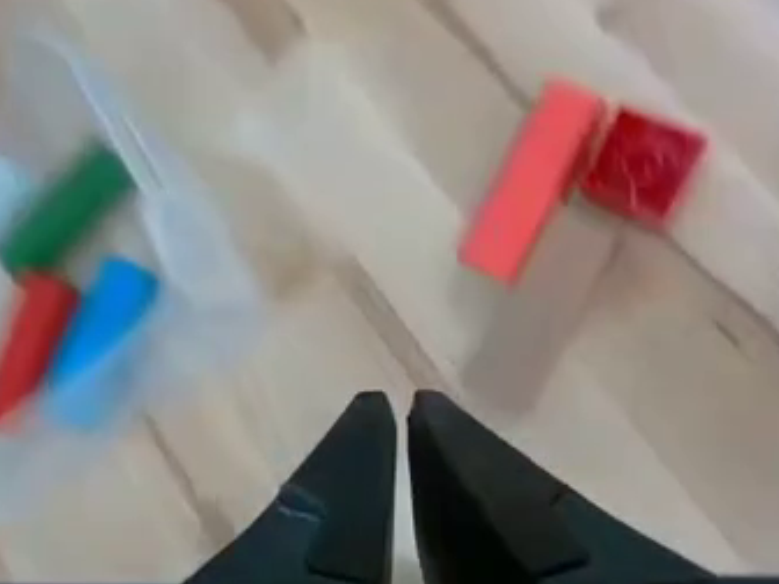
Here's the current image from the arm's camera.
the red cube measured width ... 3.0 cm
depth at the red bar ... 27.8 cm
